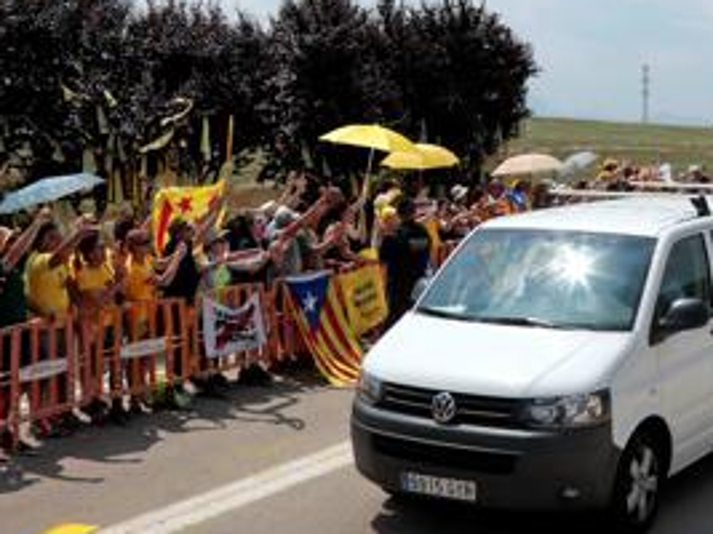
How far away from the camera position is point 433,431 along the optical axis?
7409mm

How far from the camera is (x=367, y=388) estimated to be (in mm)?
7864

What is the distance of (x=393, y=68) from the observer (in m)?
29.8

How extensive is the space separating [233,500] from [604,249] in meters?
3.08

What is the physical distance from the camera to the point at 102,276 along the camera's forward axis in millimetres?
11074

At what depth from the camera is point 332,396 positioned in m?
12.0

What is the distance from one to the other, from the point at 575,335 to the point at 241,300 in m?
5.42

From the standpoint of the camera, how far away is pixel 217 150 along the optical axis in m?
26.9

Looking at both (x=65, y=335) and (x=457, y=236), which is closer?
(x=65, y=335)

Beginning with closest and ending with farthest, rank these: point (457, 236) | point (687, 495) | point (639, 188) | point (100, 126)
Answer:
point (687, 495), point (639, 188), point (457, 236), point (100, 126)

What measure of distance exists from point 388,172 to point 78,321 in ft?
63.4

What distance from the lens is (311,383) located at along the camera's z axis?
41.6 ft

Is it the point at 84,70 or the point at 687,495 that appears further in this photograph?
the point at 84,70

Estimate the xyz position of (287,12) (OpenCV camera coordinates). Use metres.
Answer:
(-1.50, -5.60, 27.52)

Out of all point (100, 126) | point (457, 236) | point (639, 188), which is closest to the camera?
point (639, 188)

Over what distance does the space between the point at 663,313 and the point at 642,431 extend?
81cm

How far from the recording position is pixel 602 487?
7233mm

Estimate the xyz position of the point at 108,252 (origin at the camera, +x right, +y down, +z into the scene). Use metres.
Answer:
(-2.23, -0.13, 11.58)

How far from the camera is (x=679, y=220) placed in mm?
8782

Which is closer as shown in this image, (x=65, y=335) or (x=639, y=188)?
(x=65, y=335)

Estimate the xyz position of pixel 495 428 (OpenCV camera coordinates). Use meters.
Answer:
(0.82, 0.95, 7.24)

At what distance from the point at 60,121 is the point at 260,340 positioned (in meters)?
13.1

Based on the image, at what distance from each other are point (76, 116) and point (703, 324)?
1804 centimetres
